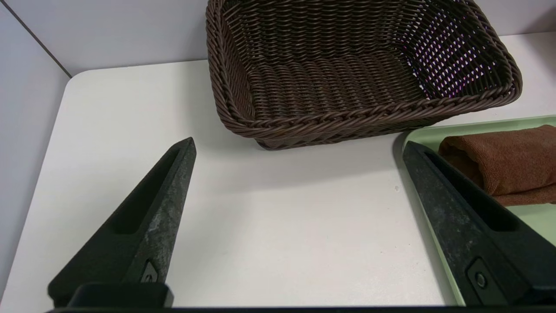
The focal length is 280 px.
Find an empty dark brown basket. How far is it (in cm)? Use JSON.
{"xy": [347, 69], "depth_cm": 38.7}
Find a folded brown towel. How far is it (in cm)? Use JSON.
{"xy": [508, 161], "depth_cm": 26.5}
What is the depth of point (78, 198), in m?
0.310
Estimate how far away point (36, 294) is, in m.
0.265
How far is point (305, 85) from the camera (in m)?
0.372
